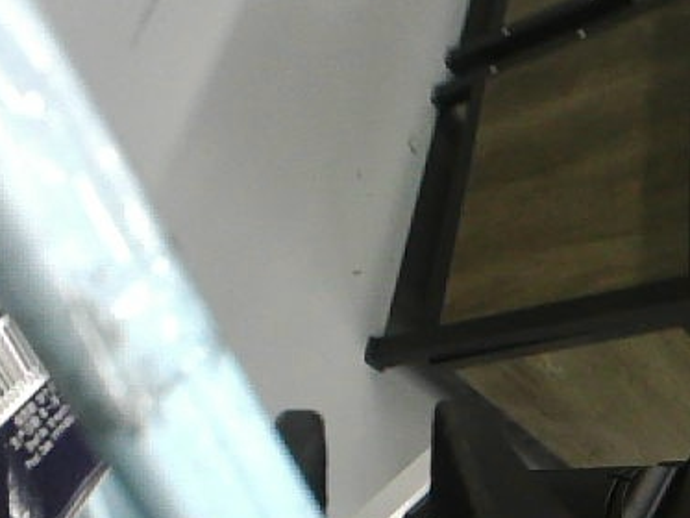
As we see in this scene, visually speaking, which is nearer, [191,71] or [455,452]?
[455,452]

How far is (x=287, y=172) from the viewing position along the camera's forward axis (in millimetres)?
1178

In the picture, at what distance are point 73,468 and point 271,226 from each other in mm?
950

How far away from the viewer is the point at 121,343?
0.213ft

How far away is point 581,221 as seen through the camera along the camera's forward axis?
1.07 metres

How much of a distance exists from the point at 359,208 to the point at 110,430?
1203mm

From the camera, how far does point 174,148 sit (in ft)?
4.49

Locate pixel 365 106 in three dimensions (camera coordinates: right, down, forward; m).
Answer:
(0.029, -0.221, 1.313)

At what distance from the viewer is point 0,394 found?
182mm

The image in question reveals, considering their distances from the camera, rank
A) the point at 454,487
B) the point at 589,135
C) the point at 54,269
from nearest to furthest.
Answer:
the point at 54,269 < the point at 454,487 < the point at 589,135

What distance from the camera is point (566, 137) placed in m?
1.31

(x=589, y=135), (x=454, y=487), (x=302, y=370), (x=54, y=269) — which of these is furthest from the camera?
(x=302, y=370)

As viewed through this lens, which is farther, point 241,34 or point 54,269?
point 241,34

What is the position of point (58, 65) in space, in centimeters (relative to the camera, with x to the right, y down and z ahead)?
(-2.0, -1.4, 6.5)

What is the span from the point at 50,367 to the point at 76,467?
5.80 inches

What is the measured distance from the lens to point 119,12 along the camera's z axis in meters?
1.37

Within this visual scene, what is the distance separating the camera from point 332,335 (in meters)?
1.45

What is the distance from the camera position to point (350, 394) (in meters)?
1.48

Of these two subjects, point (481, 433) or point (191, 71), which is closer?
point (481, 433)

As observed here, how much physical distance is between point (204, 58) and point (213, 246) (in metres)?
0.32

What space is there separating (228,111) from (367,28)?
40.5 cm

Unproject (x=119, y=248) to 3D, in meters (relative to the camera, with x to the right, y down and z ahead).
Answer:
(-0.016, -0.001, 0.065)

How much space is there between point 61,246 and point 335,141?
1.20 meters
